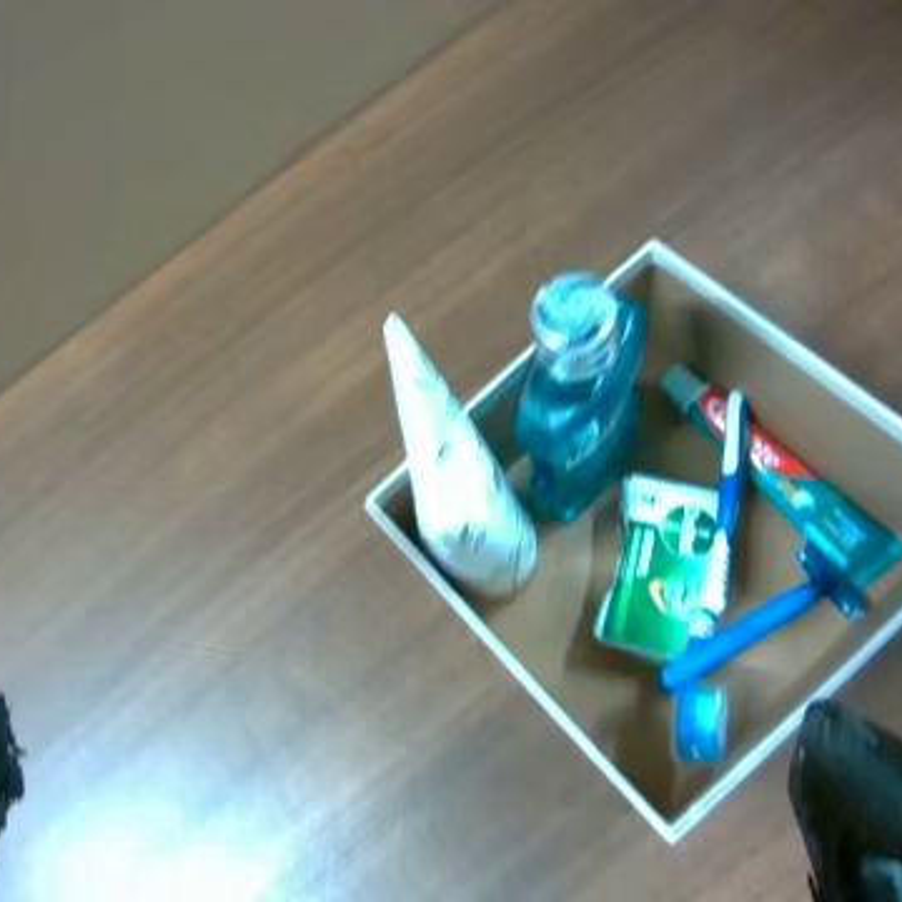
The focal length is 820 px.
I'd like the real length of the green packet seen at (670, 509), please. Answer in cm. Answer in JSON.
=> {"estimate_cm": 9.1}
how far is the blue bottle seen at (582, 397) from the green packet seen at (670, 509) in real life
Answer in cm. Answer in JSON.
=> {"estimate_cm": 11.9}
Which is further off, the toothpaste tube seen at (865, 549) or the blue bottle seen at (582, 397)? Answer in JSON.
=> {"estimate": "toothpaste tube"}
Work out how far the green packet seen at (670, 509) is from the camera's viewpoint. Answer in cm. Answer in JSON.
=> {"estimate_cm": 41.5}
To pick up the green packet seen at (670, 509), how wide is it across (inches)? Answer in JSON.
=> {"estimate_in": 1.6}
